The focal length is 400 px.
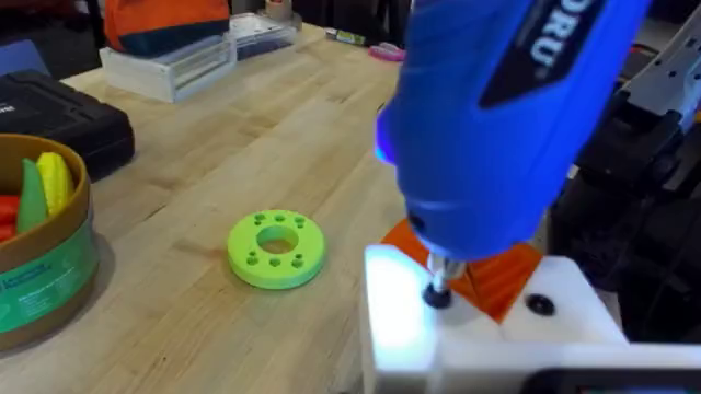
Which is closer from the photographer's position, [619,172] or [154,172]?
[619,172]

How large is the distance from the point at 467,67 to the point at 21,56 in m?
1.72

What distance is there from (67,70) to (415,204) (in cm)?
299.1

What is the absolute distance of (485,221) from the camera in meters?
0.09

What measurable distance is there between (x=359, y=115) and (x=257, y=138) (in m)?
0.18

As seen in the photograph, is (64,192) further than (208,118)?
No

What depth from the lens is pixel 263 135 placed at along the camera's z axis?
1.791 feet

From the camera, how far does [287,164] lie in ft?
1.63

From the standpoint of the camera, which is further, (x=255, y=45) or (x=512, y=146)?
(x=255, y=45)

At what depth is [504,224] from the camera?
9.5cm

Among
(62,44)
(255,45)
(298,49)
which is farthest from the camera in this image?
(62,44)

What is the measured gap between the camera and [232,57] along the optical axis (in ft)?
2.30

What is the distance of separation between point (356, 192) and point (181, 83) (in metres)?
0.32

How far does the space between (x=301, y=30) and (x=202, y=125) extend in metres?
0.52

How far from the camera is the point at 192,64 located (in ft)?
2.00

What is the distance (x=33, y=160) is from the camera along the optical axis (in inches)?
11.98

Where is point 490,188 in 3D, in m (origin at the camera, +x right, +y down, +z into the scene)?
(0.031, -0.003, 0.087)

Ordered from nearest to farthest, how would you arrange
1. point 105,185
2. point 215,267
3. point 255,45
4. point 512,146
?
point 512,146
point 215,267
point 105,185
point 255,45

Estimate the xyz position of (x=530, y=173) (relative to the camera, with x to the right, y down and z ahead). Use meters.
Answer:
(0.039, -0.006, 0.084)

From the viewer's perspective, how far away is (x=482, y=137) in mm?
80

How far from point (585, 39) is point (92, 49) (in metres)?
3.35

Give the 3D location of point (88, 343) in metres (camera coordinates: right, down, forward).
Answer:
(-0.185, 0.101, 0.284)

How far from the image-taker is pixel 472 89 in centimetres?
7.7
